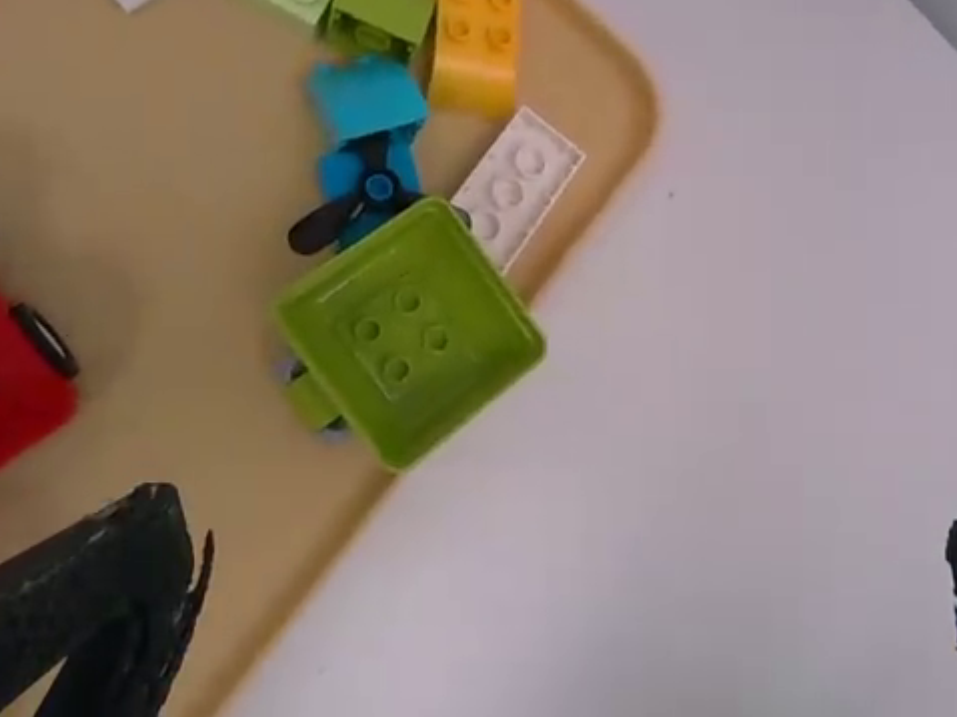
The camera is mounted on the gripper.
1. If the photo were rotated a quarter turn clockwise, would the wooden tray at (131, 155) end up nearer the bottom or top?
Top.
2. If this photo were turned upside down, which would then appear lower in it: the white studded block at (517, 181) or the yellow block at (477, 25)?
The yellow block.
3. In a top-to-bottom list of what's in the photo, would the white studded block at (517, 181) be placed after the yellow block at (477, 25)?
Yes.
